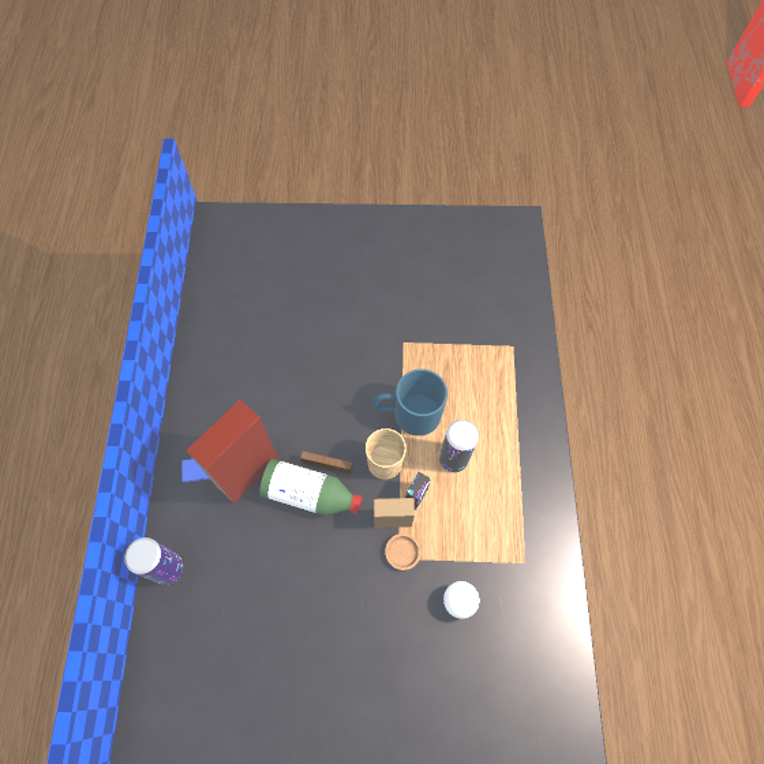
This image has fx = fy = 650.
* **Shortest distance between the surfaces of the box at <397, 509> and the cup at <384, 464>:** 5.3 cm
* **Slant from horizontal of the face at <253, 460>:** 90°
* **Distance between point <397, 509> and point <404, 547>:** 9.8 cm
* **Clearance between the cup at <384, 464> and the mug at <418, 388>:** 3.4 cm
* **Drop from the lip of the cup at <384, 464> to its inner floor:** 7.7 cm
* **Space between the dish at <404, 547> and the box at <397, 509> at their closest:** 1.3 cm
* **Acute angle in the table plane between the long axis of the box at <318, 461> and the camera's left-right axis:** 13°
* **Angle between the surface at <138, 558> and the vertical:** 90°
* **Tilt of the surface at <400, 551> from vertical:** 90°
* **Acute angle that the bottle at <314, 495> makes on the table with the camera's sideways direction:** 17°
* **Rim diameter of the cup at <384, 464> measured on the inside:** 6.4 cm
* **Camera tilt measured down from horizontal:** 66°
